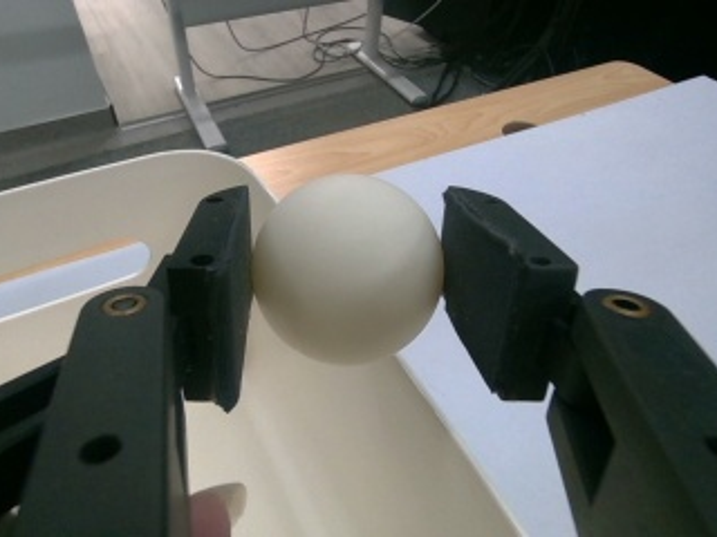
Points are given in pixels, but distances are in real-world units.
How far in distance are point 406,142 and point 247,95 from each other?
1.578 m

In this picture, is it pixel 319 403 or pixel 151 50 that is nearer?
pixel 319 403

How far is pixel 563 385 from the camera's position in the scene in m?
0.084

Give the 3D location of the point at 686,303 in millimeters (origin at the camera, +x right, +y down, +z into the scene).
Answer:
(231, 25, 363)

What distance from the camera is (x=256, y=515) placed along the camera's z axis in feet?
0.784

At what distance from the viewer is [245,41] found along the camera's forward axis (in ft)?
7.378

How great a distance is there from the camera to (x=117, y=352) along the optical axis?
6.4cm

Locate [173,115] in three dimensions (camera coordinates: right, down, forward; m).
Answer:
(-0.698, -0.579, 1.773)

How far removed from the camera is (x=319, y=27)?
7.899 ft

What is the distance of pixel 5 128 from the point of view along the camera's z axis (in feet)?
4.976

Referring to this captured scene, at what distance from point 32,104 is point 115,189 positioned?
172.4 centimetres

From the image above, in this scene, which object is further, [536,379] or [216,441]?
[216,441]

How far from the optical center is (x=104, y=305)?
0.241 ft

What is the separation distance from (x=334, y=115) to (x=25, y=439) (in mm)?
1891

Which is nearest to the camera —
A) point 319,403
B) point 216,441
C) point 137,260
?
point 319,403

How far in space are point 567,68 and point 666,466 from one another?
1.789 m

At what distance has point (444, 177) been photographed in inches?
17.57

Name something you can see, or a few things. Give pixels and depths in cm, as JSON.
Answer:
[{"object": "ball", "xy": [348, 267], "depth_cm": 10.5}]
